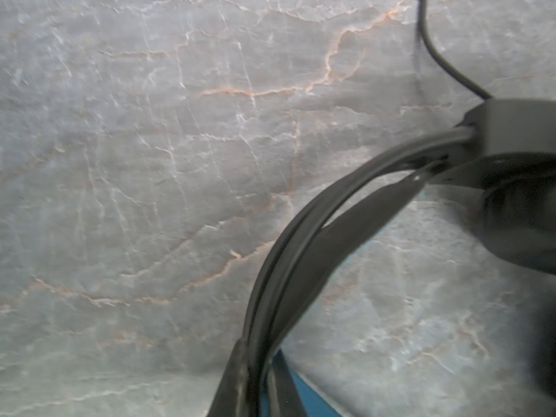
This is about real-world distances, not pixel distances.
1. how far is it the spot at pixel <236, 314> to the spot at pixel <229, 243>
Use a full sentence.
Between the spot at pixel <236, 314> and the spot at pixel <229, 243>, the distance is 3 cm.
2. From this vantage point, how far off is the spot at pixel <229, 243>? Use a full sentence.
Measured from the camera, the spot at pixel <229, 243> is 13 cm away.
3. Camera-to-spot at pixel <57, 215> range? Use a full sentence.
The scene depth at the spot at pixel <57, 215> is 12 cm.
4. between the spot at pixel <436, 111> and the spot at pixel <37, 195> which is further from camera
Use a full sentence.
Of the spot at pixel <436, 111> and the spot at pixel <37, 195>, the one with the larger depth is the spot at pixel <436, 111>.
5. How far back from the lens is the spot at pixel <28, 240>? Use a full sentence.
The spot at pixel <28, 240> has a depth from the camera of 12 cm.
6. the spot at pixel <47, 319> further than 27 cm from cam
No.
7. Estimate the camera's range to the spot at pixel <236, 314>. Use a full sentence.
Along the camera's viewing axis, the spot at pixel <236, 314> is 12 cm out.
